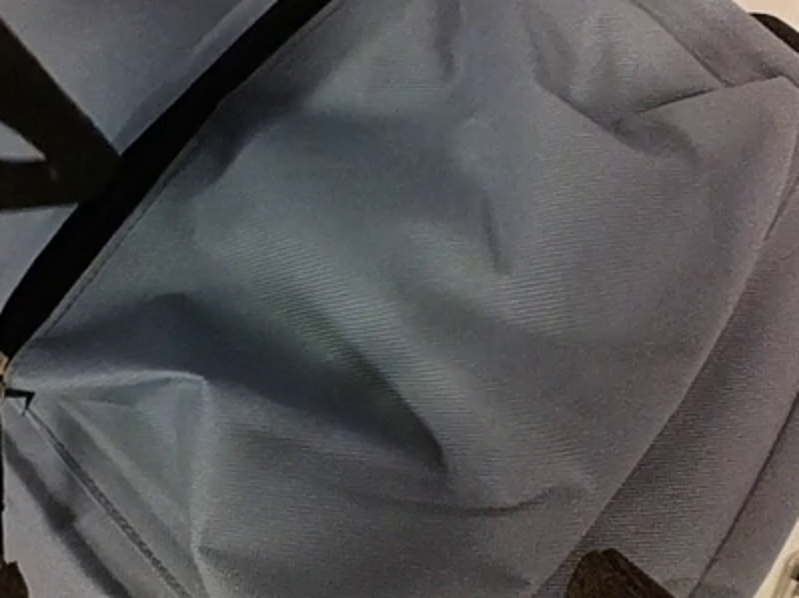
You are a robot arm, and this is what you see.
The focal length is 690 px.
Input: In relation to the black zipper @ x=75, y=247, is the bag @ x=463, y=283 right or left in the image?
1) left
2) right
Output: 2) right
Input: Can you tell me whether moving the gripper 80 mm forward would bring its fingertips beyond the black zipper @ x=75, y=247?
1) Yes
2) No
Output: 2) No
